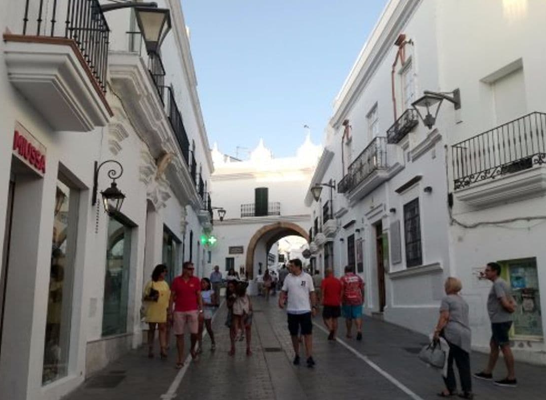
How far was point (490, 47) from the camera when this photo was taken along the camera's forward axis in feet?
35.0

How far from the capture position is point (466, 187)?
419 inches

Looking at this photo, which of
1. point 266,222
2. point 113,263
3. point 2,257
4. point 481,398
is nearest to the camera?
point 2,257

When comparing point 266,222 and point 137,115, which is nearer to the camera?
point 137,115

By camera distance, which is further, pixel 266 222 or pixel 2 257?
pixel 266 222

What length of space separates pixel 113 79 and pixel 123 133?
3.09 ft

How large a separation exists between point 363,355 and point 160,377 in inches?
146

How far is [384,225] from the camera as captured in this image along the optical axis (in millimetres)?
16146

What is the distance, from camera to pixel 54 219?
6661mm

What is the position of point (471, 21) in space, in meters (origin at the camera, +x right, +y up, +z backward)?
(3.81, 3.42, -11.21)

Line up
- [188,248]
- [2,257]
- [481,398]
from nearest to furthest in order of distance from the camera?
1. [2,257]
2. [481,398]
3. [188,248]

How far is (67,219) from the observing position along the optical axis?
7.37 metres

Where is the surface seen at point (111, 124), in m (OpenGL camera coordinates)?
(-2.43, 1.14, -8.77)

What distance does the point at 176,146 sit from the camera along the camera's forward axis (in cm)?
1368

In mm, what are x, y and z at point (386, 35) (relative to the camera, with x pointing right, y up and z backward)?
(3045, 4416, -15725)

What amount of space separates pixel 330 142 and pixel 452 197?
14.5 m

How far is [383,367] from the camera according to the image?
894 cm

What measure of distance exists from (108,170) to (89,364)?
279 cm

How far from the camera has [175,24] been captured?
15.1m

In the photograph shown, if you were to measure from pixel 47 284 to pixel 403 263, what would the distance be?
10.1 m

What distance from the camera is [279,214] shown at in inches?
1459

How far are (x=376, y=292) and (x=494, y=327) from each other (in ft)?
32.8

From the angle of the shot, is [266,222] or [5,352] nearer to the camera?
[5,352]
